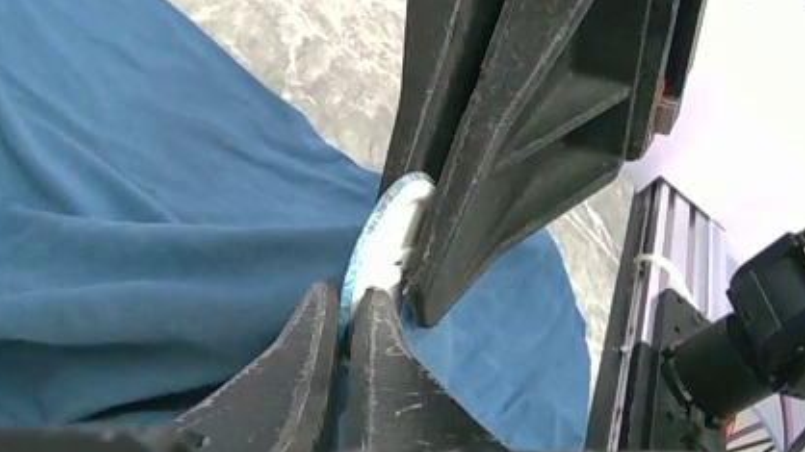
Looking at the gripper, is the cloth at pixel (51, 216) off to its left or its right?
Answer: left
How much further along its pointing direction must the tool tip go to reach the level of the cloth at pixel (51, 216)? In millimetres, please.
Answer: 142
